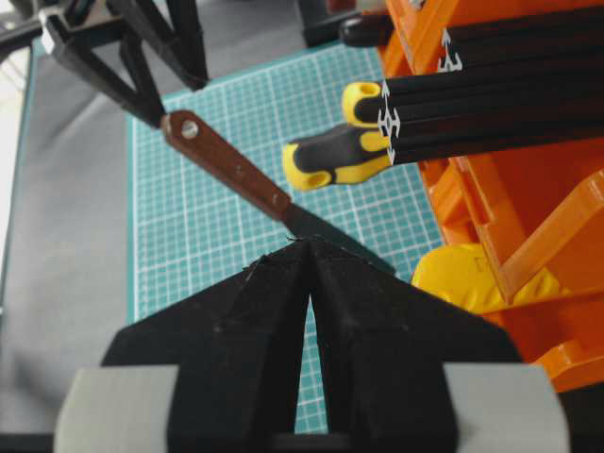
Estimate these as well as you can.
What's the spatial distance between pixel 384,119 and pixel 82,198 (m)? Answer: My estimate is 0.429m.
I'd like to know which is nearer the camera: pixel 384,119 or pixel 101,301. Answer: Pixel 384,119 is nearer the lens.
What depth would a depth sensor at the camera report for pixel 328,111 (m)? Answer: Maybe 0.535m.
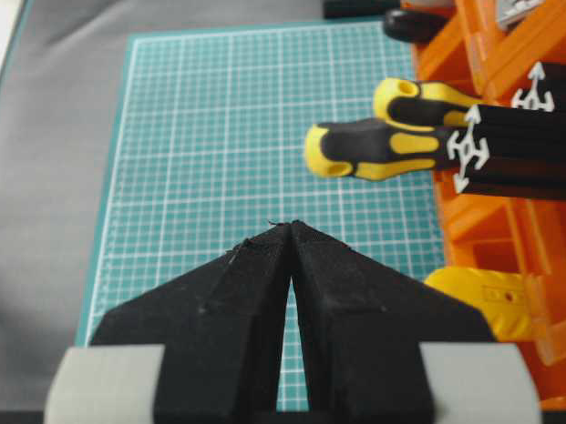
What's the spatial distance between pixel 312,84 and pixel 213,254 (m)? Answer: My estimate is 0.178m.
What depth would a depth sensor at the camera report for pixel 120,185 (m)? Answer: Maybe 0.486m.
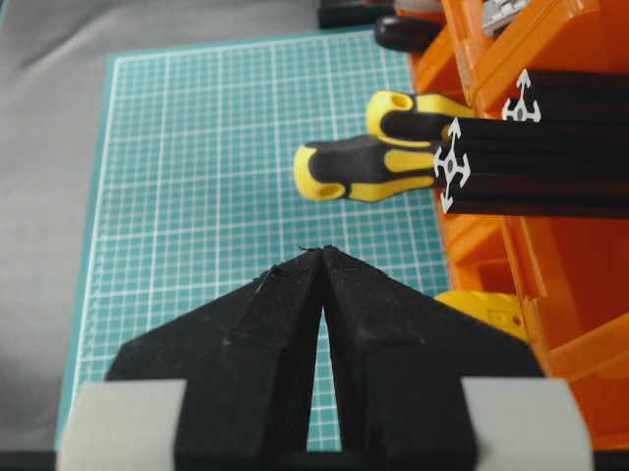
What's the spatial distance between pixel 415,64 and pixel 118,318 (m)? Answer: My estimate is 0.261m.
What depth would a depth sensor at the camera report for pixel 300,227 (m)? Answer: Maybe 0.465m.
